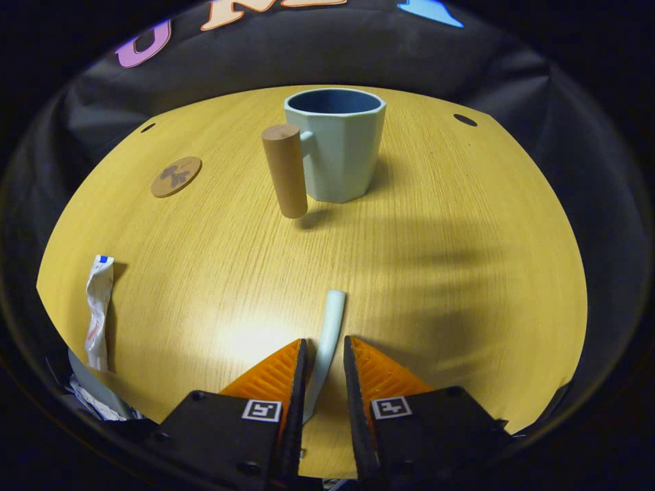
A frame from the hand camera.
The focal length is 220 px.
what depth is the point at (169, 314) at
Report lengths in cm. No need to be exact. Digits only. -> 15
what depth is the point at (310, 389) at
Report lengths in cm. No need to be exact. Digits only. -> 12
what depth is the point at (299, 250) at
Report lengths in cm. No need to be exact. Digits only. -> 18
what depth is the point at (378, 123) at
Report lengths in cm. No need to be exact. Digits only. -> 13
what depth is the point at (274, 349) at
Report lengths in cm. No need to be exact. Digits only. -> 14
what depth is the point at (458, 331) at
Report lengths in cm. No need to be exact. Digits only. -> 14
